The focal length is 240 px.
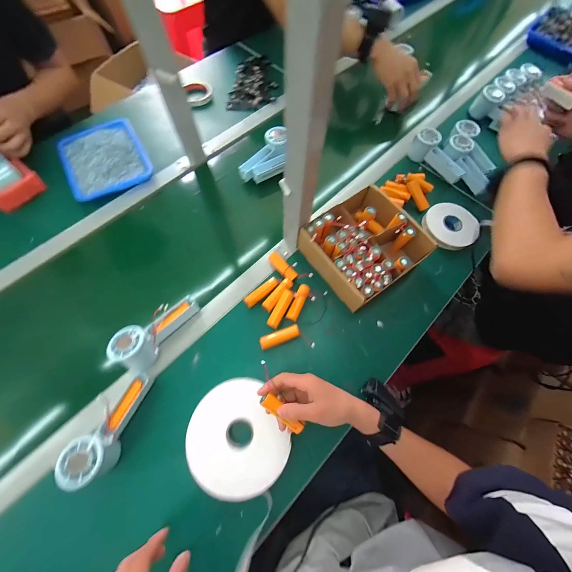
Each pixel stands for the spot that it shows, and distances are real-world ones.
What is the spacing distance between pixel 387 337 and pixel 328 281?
0.15 m

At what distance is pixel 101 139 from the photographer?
2.024ft

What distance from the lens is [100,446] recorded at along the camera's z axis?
13.71 inches

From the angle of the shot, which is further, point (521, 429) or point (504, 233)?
point (521, 429)

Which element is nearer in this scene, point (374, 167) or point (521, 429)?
point (521, 429)

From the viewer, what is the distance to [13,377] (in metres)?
1.32

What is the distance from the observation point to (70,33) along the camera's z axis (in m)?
1.54

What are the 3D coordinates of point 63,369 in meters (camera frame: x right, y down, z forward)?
(-1.405, 0.529, 1.546)

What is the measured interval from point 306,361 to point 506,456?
25.12 inches

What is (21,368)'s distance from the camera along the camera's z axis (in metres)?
1.32

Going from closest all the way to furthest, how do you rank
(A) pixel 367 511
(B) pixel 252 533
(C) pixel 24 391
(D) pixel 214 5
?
(B) pixel 252 533, (A) pixel 367 511, (D) pixel 214 5, (C) pixel 24 391

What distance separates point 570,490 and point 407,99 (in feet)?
3.25

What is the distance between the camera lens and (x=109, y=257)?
0.89m

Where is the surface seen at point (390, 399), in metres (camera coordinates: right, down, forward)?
(0.169, 0.184, 0.397)

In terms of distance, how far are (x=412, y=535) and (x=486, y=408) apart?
1.950 ft

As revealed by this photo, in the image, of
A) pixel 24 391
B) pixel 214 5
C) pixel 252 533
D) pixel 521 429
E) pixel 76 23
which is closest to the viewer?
pixel 252 533

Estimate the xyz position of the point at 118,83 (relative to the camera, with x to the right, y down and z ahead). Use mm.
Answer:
(-878, -1060, 1283)

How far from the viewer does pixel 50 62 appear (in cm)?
66.5

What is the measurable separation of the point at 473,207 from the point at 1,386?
219.4 centimetres

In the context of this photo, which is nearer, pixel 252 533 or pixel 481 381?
pixel 252 533

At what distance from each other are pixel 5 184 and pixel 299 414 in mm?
773

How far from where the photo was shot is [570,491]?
52.2cm

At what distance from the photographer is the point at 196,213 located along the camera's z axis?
1023mm
